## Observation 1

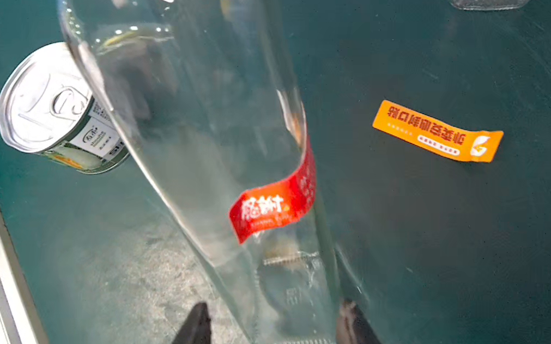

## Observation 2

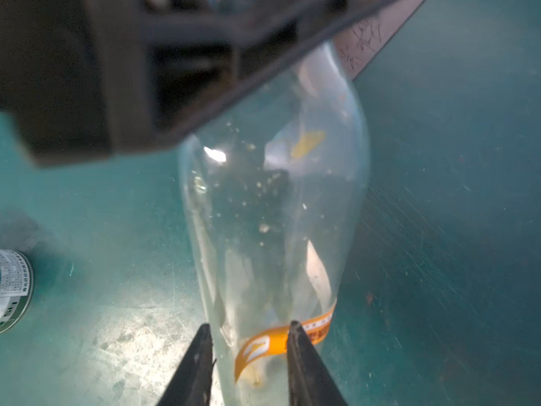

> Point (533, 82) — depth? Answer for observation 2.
About 26.8 centimetres
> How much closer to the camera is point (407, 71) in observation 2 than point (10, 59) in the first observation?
7.9 centimetres
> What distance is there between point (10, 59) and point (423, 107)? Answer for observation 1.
About 39.4 centimetres
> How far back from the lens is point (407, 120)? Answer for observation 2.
About 26.4 centimetres
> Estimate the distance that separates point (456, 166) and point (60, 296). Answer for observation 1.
About 29.5 centimetres
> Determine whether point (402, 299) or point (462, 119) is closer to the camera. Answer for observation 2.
Point (402, 299)
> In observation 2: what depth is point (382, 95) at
About 27.1 centimetres
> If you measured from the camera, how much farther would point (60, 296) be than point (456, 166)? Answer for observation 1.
About 3.9 centimetres
